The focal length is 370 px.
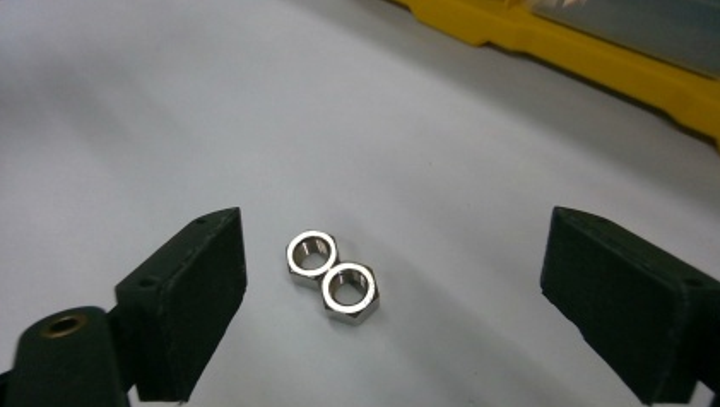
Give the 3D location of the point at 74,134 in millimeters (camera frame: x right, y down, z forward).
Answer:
(-166, -40, 215)

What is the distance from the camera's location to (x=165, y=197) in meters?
0.183

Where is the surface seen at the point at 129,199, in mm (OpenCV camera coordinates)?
(-115, -2, 184)

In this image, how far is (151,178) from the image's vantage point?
0.191 metres

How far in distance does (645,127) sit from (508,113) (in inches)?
2.63

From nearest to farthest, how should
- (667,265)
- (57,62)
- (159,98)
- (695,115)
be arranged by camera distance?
(667,265), (695,115), (159,98), (57,62)

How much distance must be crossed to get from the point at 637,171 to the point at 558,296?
121mm

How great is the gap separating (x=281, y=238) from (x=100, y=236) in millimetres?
87

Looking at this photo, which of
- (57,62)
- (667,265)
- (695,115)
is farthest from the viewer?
(57,62)

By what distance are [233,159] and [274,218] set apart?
4.6cm

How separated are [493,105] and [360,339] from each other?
144 mm

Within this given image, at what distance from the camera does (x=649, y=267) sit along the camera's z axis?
0.067 m

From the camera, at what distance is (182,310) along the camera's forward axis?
66 mm

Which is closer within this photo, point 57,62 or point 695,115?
point 695,115

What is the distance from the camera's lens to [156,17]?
287mm

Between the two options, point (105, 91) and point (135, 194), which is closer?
point (135, 194)

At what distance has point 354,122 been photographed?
20.4cm

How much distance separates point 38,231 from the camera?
17.6cm

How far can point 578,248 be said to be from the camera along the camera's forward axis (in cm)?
8.3

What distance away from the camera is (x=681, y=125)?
0.187 meters

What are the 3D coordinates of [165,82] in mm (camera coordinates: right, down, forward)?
(-126, -78, 238)

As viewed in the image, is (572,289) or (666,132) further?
(666,132)

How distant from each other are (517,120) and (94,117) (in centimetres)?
24.5
